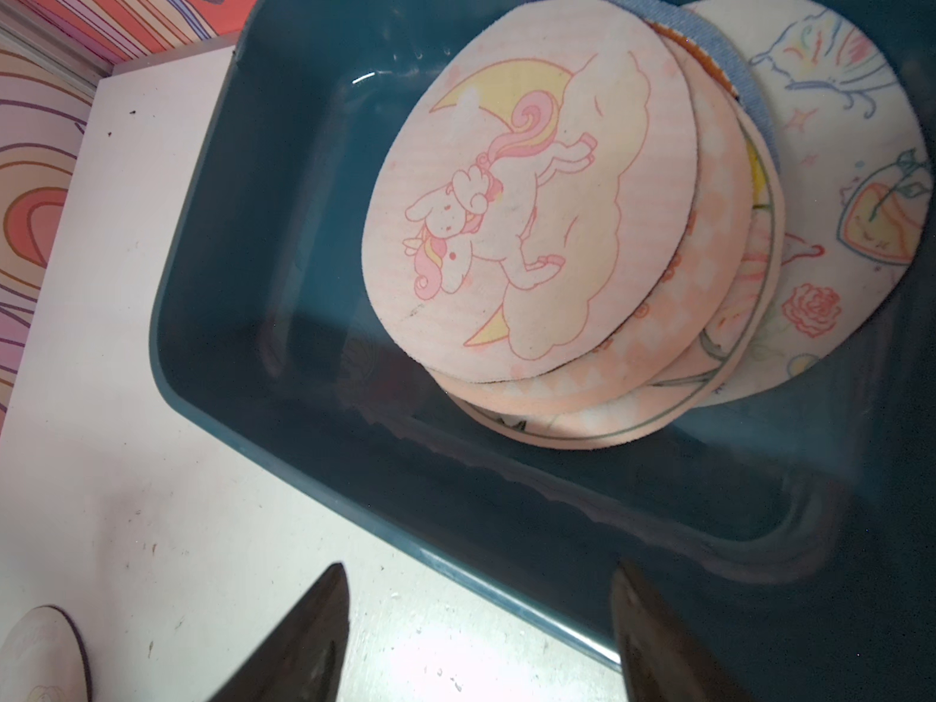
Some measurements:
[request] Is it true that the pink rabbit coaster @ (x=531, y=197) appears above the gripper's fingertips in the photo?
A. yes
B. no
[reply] A
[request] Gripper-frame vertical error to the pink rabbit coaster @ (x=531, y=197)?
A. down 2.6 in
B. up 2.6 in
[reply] B
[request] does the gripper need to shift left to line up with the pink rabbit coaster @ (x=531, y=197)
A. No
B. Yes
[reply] A
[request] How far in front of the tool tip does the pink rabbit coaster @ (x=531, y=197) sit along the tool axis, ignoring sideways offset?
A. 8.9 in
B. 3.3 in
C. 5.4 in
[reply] C
